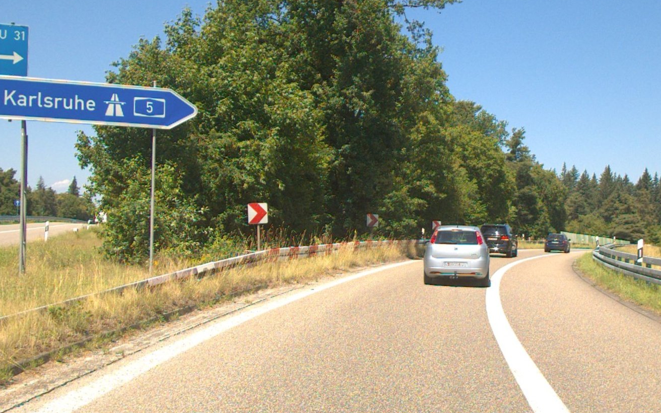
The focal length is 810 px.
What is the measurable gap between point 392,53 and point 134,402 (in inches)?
1097

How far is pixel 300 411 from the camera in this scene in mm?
6301

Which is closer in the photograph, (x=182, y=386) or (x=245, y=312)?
(x=182, y=386)

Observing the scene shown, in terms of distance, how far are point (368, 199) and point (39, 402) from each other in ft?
103

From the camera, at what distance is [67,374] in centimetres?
747

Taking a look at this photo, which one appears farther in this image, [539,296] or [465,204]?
[465,204]

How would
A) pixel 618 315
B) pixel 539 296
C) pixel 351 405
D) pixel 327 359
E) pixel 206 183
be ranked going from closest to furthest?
pixel 351 405, pixel 327 359, pixel 618 315, pixel 539 296, pixel 206 183

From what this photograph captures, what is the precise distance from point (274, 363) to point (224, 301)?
19.1 feet

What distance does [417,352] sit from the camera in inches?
363

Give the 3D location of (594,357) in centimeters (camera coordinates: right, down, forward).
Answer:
(302, 165, 908)

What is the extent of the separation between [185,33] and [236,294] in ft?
48.9

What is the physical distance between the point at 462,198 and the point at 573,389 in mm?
61661

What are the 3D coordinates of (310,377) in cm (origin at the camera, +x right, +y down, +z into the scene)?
(-19, 152, 762)

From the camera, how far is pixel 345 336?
10.3m

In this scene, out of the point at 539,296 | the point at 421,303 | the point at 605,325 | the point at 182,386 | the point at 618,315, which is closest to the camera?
the point at 182,386

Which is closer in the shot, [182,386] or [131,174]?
[182,386]

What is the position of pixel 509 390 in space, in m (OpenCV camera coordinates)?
(1.62, 1.59, 7.24)

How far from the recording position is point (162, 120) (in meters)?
17.7

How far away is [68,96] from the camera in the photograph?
56.6 ft

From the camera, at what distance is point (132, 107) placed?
17623 millimetres

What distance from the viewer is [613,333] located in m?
11.3

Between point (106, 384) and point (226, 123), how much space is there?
738 inches

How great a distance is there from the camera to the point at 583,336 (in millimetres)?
11020
